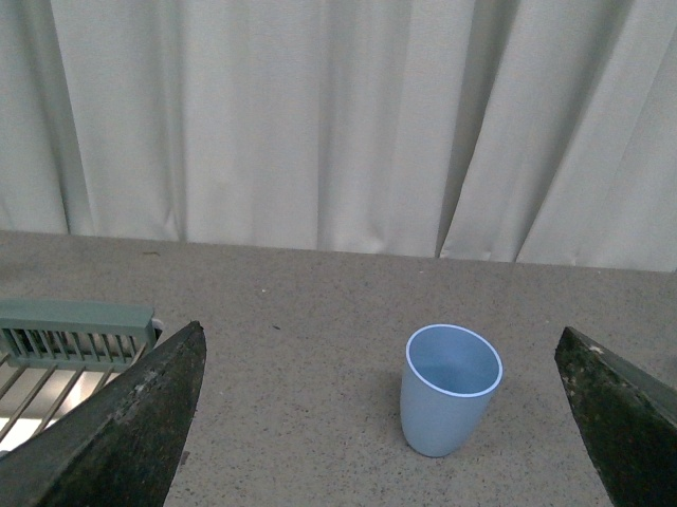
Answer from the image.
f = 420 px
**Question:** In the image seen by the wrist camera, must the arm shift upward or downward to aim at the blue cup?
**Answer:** down

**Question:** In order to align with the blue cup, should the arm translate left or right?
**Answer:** right

